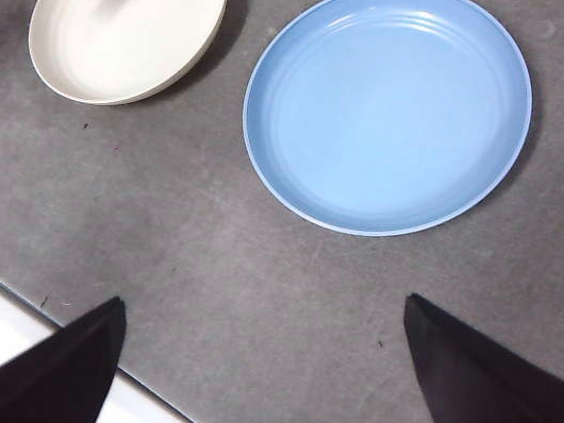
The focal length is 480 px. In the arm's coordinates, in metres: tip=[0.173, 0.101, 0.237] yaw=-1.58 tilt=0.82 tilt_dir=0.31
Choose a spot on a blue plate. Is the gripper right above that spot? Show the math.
Blue plate: pixel (388, 107)
Going straight down, the gripper lands at: (365, 364)
Offset right in the picture ≈ 0.031 m
Offset up in the picture ≈ 0.183 m
Picture right, in the arm's axes = (cos(yaw), sin(yaw)) = (cos(-1.58), sin(-1.58)) = (-0.009, -1.000)
Picture up, in the arm's axes = (-sin(yaw), cos(yaw)) = (1.000, -0.009)
Move = offset right × picture right + offset up × picture up = 0.031 × (-0.009, -1.000) + 0.183 × (1.000, -0.009) = (0.183, -0.033) m
Target = tip + move = (0.173, 0.101) + (0.183, -0.033) = (0.356, 0.068) m
Distance to move = √(0.183² + (-0.033)²) = 0.186 m
Lined up (within 0.02 m)? 0.186 ≥ 0.02, so no
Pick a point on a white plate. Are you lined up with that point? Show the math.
White plate: pixel (128, 22)
Going straight down, the gripper lands at: (365, 364)
Offset right in the picture ≈ -0.197 m
Offset up in the picture ≈ 0.305 m
Picture right, in the arm's axes = (cos(yaw), sin(yaw)) = (cos(-1.58), sin(-1.58)) = (-0.009, -1.000)
Picture up, in the arm's axes = (-sin(yaw), cos(yaw)) = (1.000, -0.009)
Move = offset right × picture right + offset up × picture up = -0.197 × (-0.009, -1.000) + 0.305 × (1.000, -0.009) = (0.307, 0.194) m
Target = tip + move = (0.173, 0.101) + (0.307, 0.194) = (0.480, 0.295) m
Distance to move = √(0.307² + 0.194²) = 0.363 m
Lined up (within 0.02 m)? 0.363 ≥ 0.02, so no
